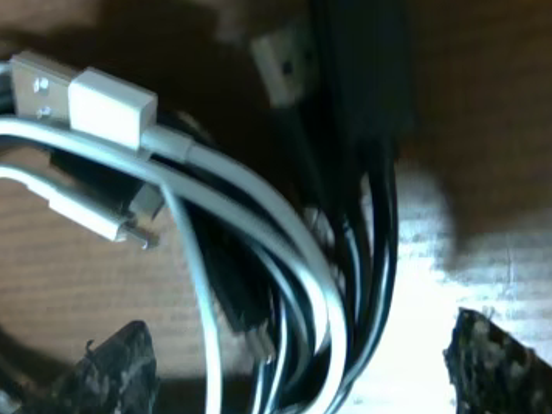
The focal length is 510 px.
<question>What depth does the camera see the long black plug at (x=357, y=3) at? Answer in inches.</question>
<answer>3.2 inches</answer>
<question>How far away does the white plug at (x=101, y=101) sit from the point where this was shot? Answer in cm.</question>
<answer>9.1 centimetres</answer>
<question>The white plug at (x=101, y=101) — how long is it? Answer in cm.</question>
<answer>1.6 centimetres</answer>
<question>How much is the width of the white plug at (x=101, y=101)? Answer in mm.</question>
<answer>11 millimetres</answer>
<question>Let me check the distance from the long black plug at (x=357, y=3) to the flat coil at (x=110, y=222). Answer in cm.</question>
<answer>6.5 centimetres</answer>
